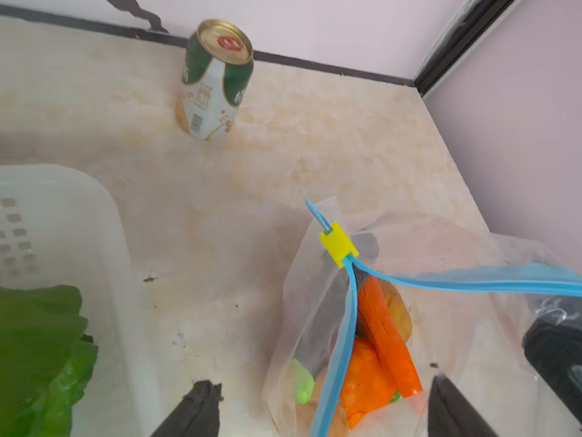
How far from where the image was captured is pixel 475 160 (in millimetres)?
654

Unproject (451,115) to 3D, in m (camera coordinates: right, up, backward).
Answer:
(0.356, 0.214, -0.694)

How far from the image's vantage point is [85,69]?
38.1 cm

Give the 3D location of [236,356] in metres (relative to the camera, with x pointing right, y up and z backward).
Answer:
(-0.050, -0.121, -0.320)

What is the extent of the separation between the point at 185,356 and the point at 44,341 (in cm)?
13.0

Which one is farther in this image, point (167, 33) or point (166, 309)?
point (167, 33)

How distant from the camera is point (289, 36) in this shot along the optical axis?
0.547m

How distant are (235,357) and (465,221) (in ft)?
1.487

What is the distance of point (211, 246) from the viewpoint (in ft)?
1.164

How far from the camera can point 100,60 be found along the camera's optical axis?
0.393 metres

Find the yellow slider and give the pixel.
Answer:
(338, 244)

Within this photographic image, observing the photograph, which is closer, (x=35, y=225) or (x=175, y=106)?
(x=35, y=225)

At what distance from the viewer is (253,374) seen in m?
0.319

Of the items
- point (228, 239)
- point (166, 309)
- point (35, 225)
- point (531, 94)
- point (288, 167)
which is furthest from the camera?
point (531, 94)

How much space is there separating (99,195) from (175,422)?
18.9 cm

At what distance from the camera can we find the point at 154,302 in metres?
0.312

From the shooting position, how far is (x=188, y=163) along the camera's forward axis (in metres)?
0.384

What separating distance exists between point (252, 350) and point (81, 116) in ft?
0.924
